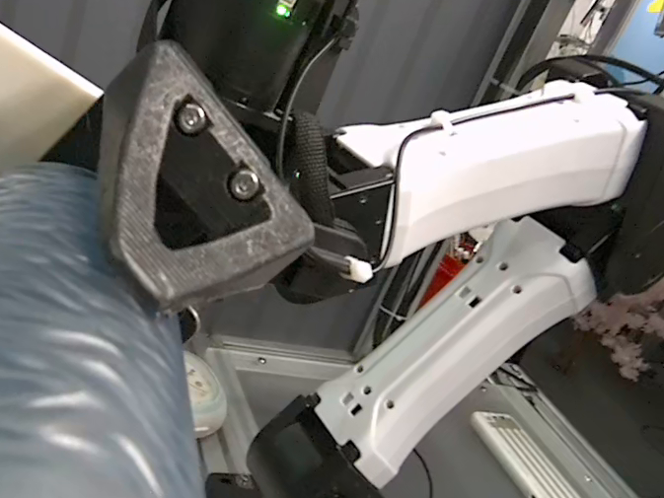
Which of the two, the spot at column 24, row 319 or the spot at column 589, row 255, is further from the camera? the spot at column 589, row 255
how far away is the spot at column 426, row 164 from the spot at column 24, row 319 about 29.3 cm
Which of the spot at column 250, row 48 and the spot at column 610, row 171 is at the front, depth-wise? the spot at column 250, row 48
